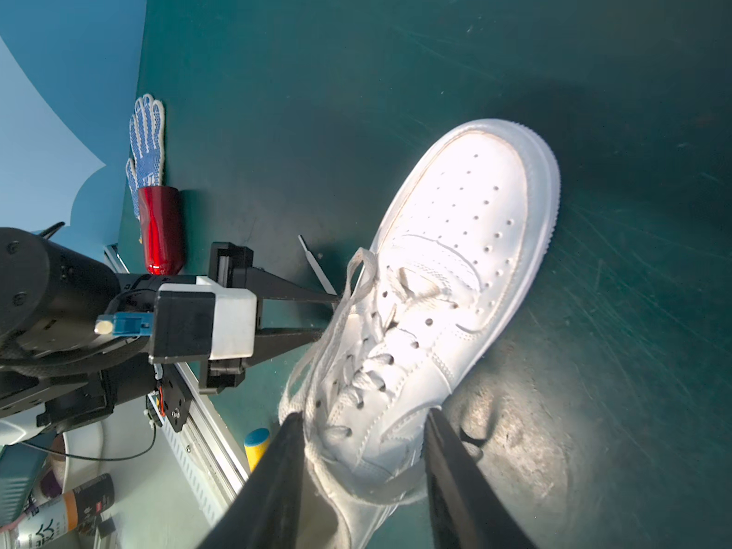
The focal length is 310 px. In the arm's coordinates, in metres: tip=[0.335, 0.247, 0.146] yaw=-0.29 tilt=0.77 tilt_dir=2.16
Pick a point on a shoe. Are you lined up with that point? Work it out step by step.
Shoe: pixel (449, 265)
Going straight down, the gripper lands at: (440, 359)
Error right in the image ≈ 0.003 m
Error up in the image ≈ 0.042 m
Image right, in the arm's axes = (cos(yaw), sin(yaw)) = (cos(-0.29), sin(-0.29)) = (0.958, -0.286)
Image up, in the arm's axes = (-sin(yaw), cos(yaw)) = (0.286, 0.958)
Move = error right × image right + error up × image up = 0.003 × (0.958, -0.286) + 0.042 × (0.286, 0.958) = (0.015, 0.039) m
Goal = tip + move = (0.335, 0.247) + (0.015, 0.039) = (0.350, 0.286) m
Length of the move = √(0.015² + 0.039²) = 0.042 m
Lined up (within 0.02 m)? 0.042 ≥ 0.02, so no
